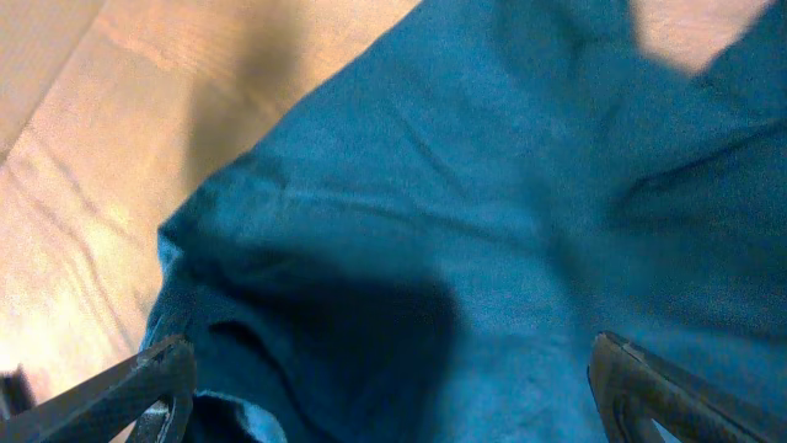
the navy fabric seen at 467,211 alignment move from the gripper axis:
4.9 centimetres to the right, 2.9 centimetres down
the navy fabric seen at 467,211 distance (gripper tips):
17.2 centimetres
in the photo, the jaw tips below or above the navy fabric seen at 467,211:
below
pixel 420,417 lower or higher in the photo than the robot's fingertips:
lower
